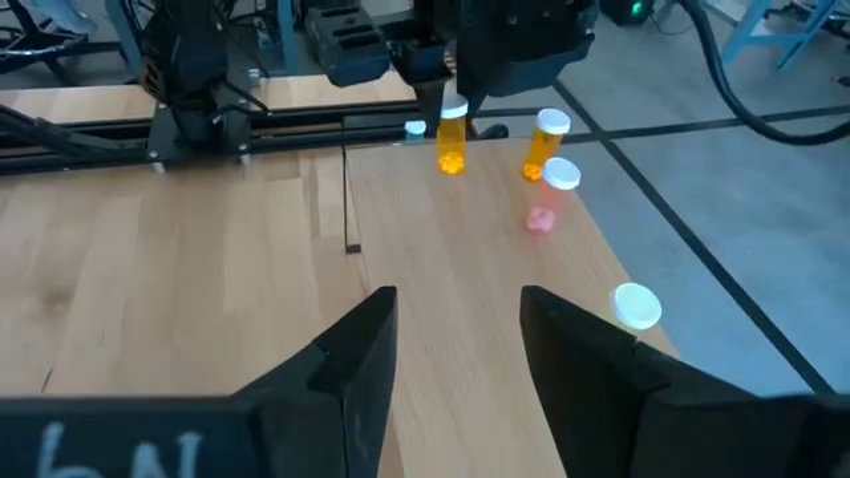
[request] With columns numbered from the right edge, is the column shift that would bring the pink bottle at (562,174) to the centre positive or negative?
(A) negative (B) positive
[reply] (B)
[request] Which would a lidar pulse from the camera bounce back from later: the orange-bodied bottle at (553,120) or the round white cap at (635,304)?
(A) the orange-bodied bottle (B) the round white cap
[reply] (A)
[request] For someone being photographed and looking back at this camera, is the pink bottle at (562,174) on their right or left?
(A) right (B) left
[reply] (B)
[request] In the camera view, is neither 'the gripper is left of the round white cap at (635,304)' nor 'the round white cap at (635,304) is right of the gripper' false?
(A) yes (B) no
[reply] (A)
